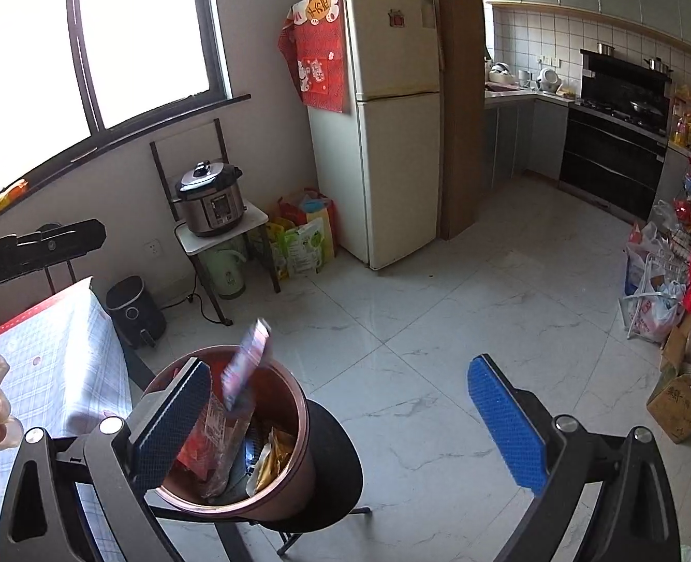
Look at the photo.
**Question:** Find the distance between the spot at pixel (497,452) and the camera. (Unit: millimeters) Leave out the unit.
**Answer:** 886

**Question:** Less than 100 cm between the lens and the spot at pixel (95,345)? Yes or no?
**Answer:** yes

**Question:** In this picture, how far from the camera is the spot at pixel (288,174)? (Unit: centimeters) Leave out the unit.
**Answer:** 173.5

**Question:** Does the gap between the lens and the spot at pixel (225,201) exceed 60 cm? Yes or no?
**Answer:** yes

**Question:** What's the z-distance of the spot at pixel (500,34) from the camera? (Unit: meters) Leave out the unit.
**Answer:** 2.276

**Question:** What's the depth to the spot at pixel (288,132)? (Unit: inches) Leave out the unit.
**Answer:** 62.7

